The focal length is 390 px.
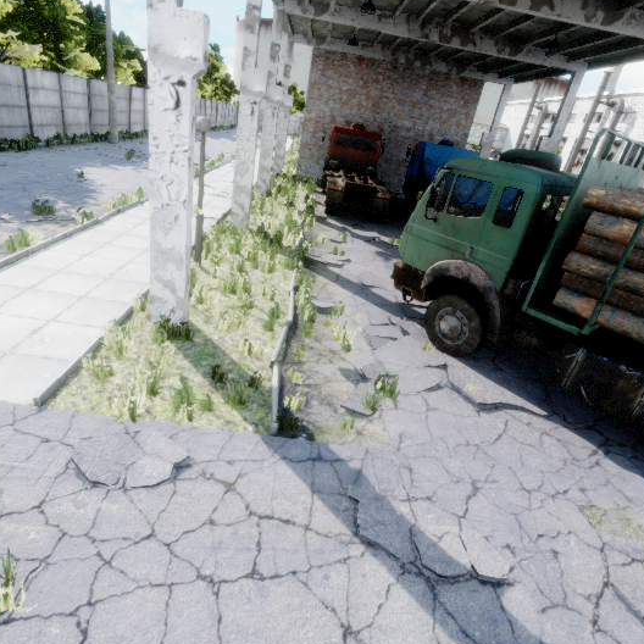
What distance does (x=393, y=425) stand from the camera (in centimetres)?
585

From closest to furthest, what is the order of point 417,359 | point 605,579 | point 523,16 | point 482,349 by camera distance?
point 605,579, point 417,359, point 482,349, point 523,16

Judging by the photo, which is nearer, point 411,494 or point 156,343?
point 411,494

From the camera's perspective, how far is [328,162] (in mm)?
21559

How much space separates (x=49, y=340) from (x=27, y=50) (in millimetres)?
28865

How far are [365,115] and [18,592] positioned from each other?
26072 millimetres

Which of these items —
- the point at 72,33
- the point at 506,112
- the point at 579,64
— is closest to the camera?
the point at 579,64

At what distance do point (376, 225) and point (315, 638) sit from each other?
1596 centimetres

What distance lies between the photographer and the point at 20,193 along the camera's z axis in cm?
1268

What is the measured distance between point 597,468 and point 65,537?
6658 mm

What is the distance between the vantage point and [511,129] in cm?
5729

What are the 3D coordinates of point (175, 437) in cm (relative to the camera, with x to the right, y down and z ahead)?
(-183, 142, 495)

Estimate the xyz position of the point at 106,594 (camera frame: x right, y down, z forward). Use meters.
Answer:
(-1.79, 2.26, 3.39)

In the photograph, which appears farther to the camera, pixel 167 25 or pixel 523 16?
pixel 523 16

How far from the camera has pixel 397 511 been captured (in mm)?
4570

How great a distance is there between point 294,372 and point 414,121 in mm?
23177

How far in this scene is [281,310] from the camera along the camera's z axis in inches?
333

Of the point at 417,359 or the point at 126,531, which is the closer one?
the point at 126,531

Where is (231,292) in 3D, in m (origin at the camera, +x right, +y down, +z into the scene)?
(-2.03, -0.69, 8.71)

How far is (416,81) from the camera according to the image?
22.9m

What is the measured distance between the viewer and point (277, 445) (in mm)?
5118

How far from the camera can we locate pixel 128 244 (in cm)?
1032

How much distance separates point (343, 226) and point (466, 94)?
14758 millimetres
